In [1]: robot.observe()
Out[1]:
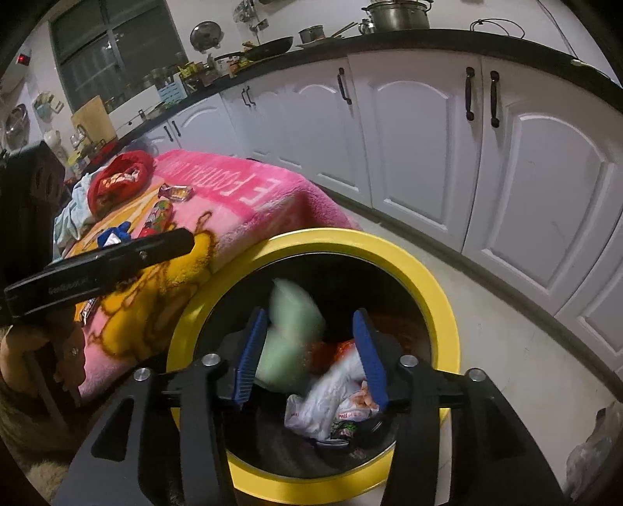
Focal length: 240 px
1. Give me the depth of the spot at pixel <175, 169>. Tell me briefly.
It's about 50.2 cm away.
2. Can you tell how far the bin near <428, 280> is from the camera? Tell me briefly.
About 19.2 cm.
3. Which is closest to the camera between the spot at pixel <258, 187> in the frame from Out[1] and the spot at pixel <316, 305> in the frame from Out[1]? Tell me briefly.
The spot at pixel <258, 187> in the frame from Out[1], by the look of it.
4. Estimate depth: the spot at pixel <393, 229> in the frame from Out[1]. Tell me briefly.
Roughly 92.7 cm.
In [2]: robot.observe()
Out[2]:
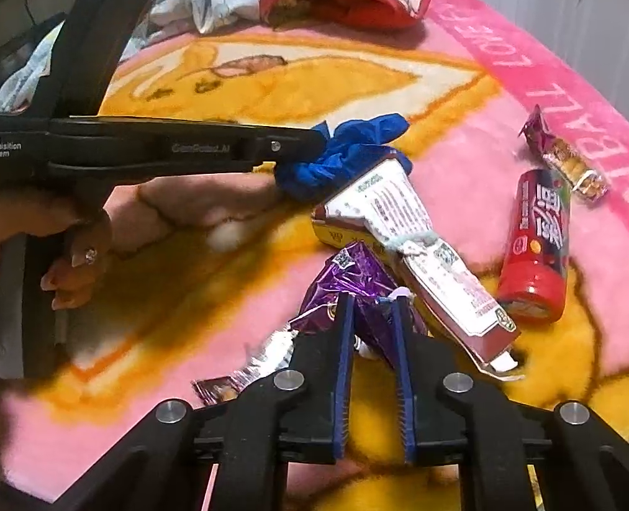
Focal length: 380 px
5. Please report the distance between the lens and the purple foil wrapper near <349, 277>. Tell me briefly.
Maybe 15.2 cm.
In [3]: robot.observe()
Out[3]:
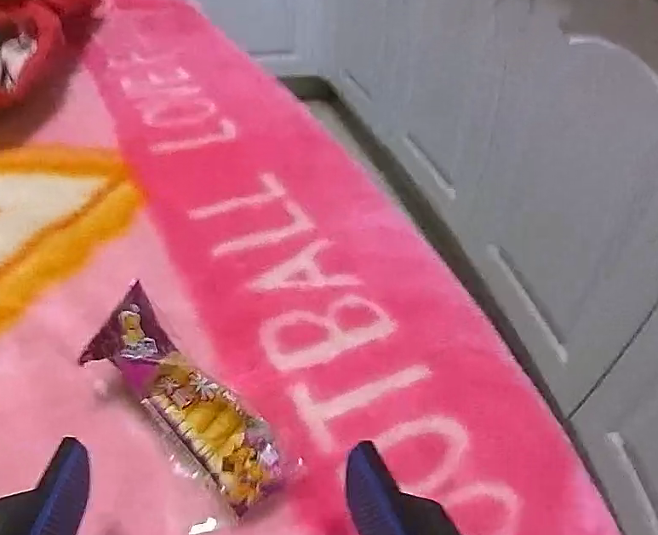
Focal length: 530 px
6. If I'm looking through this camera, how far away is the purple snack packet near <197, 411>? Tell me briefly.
15.3 cm or so.
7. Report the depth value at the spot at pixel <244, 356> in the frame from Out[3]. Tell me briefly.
18.4 cm.
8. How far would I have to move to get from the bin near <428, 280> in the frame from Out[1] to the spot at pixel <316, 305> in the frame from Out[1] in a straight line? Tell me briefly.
Around 17.6 cm.
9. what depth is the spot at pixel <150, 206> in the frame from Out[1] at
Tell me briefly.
37.6 cm.
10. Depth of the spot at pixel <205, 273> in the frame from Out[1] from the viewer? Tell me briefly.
About 24.0 cm.
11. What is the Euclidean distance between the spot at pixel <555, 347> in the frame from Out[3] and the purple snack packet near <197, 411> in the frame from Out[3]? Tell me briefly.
I'd say 74.3 cm.
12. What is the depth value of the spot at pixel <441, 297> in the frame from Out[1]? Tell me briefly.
The depth is 17.7 cm.
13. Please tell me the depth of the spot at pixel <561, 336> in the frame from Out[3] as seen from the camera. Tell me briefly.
I'd estimate 75.9 cm.
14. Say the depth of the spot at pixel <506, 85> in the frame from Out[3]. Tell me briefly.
It's about 79.6 cm away.
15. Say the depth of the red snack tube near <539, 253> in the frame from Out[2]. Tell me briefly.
Maybe 15.5 cm.
